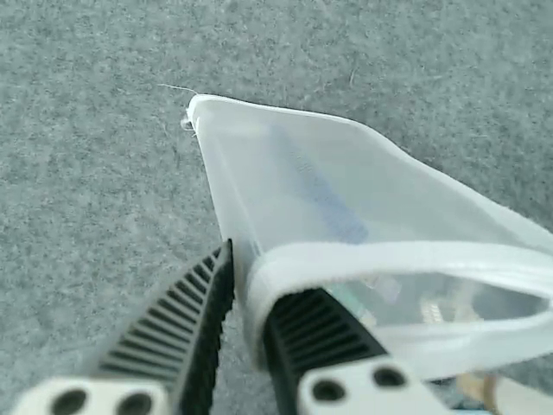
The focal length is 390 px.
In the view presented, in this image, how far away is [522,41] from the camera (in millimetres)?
304

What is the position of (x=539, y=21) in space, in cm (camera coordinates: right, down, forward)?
(20.9, -15.0, 30.7)

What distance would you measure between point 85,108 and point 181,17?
0.10 metres

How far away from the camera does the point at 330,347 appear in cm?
8.5

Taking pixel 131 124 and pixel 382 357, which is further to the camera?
pixel 131 124

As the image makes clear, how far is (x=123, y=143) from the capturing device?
269mm

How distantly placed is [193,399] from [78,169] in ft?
0.75

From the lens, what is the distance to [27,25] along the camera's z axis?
0.897 ft

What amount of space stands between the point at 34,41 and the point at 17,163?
0.09 meters

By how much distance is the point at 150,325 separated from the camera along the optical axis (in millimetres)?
90

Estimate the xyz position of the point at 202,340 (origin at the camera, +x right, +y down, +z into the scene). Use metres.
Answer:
(-0.017, 0.030, 0.089)

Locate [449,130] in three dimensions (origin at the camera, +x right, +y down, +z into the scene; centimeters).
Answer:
(12.9, -5.9, 29.0)

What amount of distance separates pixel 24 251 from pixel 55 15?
0.17m

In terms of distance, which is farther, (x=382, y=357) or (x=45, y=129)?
(x=45, y=129)

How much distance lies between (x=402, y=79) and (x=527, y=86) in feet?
0.33

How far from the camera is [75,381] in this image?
2.85 inches

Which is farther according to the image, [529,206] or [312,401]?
[529,206]

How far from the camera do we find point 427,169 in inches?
11.34

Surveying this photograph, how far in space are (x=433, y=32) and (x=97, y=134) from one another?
25.8cm

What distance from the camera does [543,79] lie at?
0.994 ft

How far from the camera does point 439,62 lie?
0.970 ft
